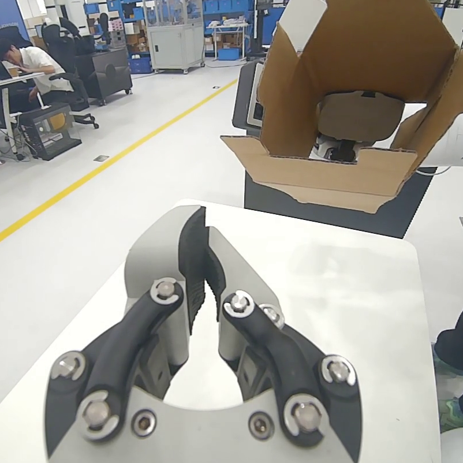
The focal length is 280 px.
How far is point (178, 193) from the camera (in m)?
2.062
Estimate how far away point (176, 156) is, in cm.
252.8
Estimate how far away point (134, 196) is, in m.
2.060
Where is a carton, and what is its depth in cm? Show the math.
Pixel: (369, 30)
Endpoints: (272, 42), (448, 128)
Apparent size = √((448 - 272)² + (128 - 42)²) = 196 px
Actual size ≈ 9.7 cm
Distance = focal length · actual size / apparent size = 280 · 9.7 / 196 = 13.9 cm
